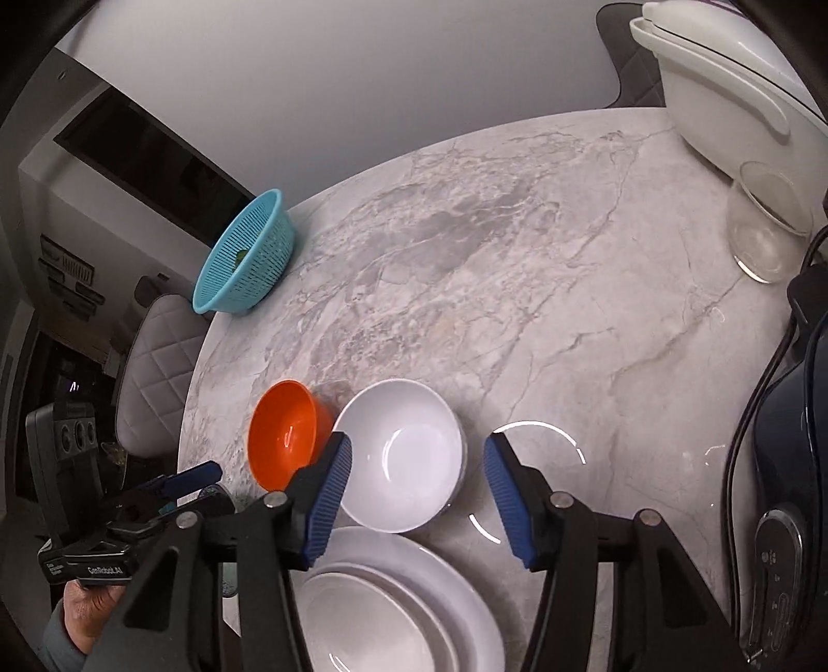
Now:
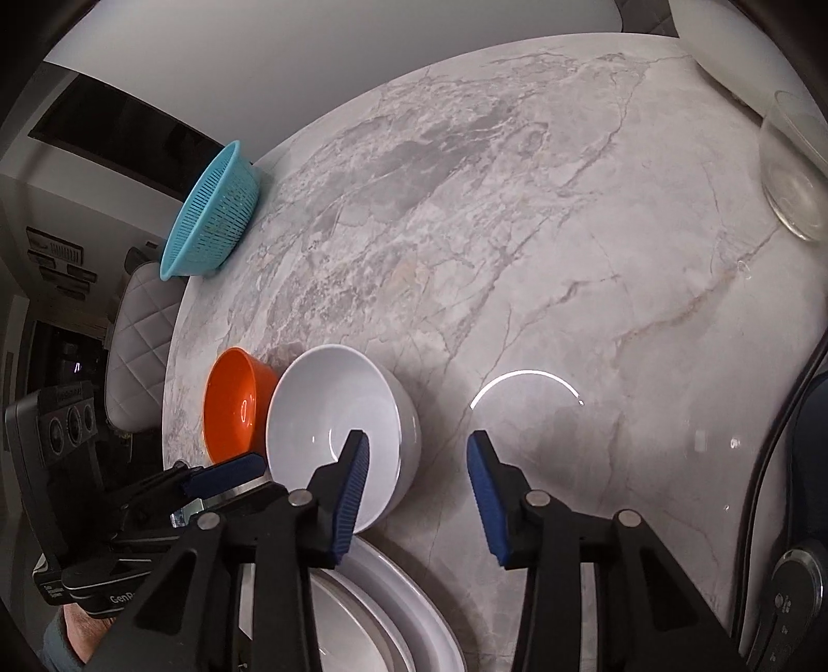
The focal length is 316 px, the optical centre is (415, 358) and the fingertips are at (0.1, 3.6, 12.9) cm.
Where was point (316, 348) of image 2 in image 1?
[381, 382]
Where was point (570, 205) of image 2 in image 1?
[576, 275]
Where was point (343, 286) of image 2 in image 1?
[389, 334]
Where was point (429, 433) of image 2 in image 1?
[469, 452]
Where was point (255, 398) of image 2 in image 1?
[314, 426]
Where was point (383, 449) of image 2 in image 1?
[433, 465]
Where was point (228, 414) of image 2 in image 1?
[273, 441]
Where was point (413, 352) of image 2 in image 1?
[455, 389]
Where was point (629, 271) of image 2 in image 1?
[620, 324]
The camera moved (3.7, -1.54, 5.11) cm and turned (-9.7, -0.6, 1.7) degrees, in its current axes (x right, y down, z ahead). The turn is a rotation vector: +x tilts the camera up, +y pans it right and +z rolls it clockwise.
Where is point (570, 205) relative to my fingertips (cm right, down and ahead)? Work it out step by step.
Match in image 1: (576, 275)
Lens distortion: significant, but it mostly cancels in the depth
Without the rotation = (576, 275) rotated by (9.7, 0.6, -1.7) degrees = (587, 209)
Disparity in x = 587 - 570 = 17 px
Pixels from centre = 587 - 415 = 172 px
Depth = (focal length · move right - pixels from centre · move ahead) / disparity = (316 · 3.7 - 172 · 5.11) / 17 = (1169.2 - 878.92) / 17 = 290.28 / 17 = 17.1 cm
Right of the camera ≈ 10.1 cm
Down from the camera ≈ -9.9 cm
From the fingertips = (right, down, depth) - fingertips = (10.1, -9.9, 17.1) - (0.1, 3.6, 12.9) = (10.0, -13.5, 4.2) cm
Would closing now pinch that exact spot? no
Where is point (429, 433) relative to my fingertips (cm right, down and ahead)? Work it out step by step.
Match in image 1: (469, 452)
Lens distortion: too large to triangulate
Depth by eye ≈ 19.1 cm
Right of the camera = (x - centre x) · depth / focal length = (429 - 415) · 19.1 / 316 = 0.8 cm
Down from the camera = (y - centre y) · depth / focal length = (433 - 358) · 19.1 / 316 = 4.5 cm
From the fingertips = (right, down, depth) - fingertips = (0.8, 4.5, 19.1) - (0.1, 3.6, 12.9) = (0.7, 0.9, 6.2) cm
Would closing now pinch that exact spot? no
